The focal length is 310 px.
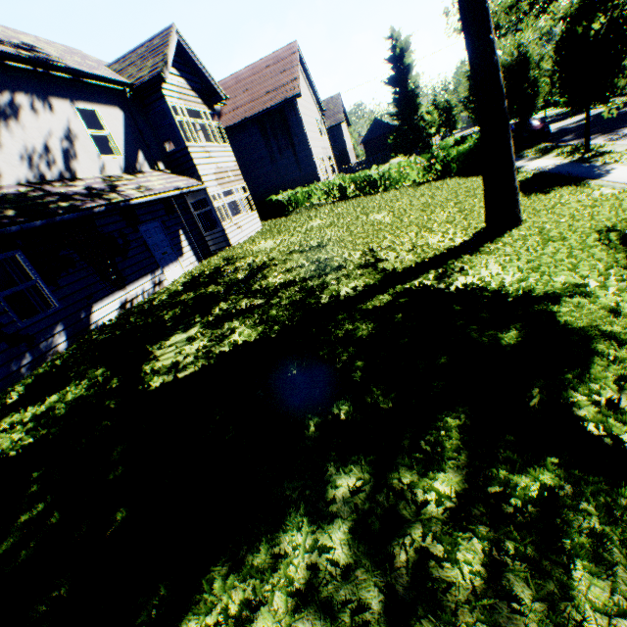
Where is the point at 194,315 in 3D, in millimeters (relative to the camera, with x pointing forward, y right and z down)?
(7512, -2852, 59)

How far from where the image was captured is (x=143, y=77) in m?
11.7

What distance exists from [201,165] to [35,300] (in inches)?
336

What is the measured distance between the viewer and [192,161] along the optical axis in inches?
513

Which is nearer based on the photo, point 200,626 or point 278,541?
point 200,626

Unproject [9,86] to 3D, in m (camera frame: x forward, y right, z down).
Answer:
(8.01, -7.77, -5.79)

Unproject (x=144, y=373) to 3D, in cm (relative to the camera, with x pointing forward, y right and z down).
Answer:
(532, -287, 102)

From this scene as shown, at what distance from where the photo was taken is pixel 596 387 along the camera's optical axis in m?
2.95

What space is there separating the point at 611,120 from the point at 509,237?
21.8 m

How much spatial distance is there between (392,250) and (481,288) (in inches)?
135

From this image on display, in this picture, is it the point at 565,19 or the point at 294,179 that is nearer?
the point at 565,19

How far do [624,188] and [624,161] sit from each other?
363cm

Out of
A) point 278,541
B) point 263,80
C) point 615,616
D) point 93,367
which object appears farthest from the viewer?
point 263,80

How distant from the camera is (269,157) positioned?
80.4ft

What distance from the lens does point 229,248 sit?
47.7 feet

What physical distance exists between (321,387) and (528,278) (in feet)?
13.8

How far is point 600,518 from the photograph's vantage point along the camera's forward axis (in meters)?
2.04

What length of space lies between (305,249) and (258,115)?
58.0 feet

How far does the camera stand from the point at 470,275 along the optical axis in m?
5.94

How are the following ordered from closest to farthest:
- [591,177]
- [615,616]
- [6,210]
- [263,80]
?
[615,616], [6,210], [591,177], [263,80]

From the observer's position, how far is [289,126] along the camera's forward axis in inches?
917

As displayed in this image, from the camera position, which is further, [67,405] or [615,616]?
[67,405]

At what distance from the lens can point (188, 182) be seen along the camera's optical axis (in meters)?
12.5
